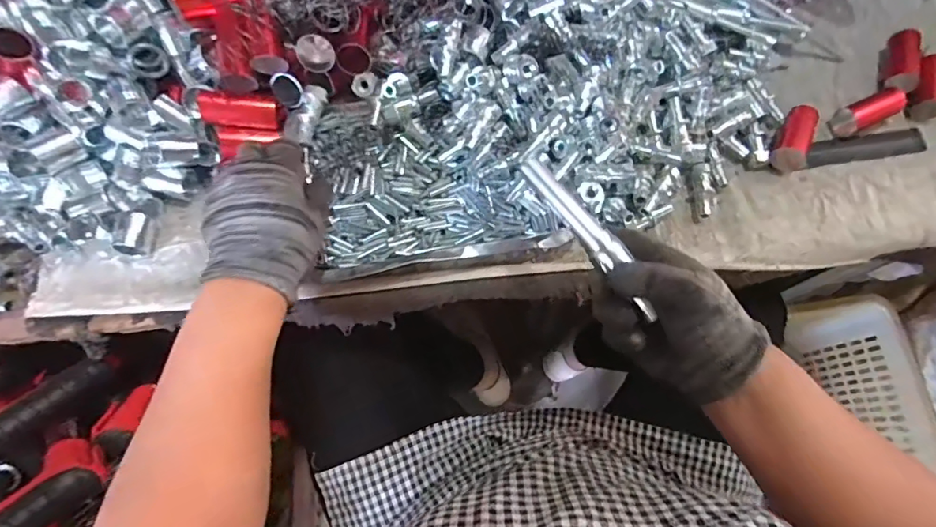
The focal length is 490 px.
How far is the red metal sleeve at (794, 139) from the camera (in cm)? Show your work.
Endpoints: (805, 104), (783, 174)
Physical size: about 7.1 cm
Apparent size = sqrt((805 - 783)^2 + (174 - 104)^2) = 73 px
Distance = focal length * physical size / apparent size = 490 * 7.1 / 73 = 47.7 cm
